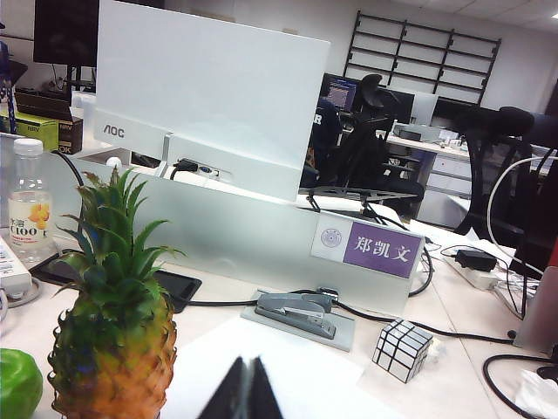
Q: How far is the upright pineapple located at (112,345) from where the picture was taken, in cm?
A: Maybe 30.2 cm.
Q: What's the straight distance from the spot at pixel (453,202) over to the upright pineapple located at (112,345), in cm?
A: That's roughly 385.7 cm.
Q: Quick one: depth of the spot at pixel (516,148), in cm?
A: That's 211.6 cm.
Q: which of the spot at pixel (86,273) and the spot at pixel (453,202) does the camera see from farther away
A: The spot at pixel (453,202), by depth.
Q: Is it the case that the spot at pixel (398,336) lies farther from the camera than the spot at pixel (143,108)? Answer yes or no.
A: No
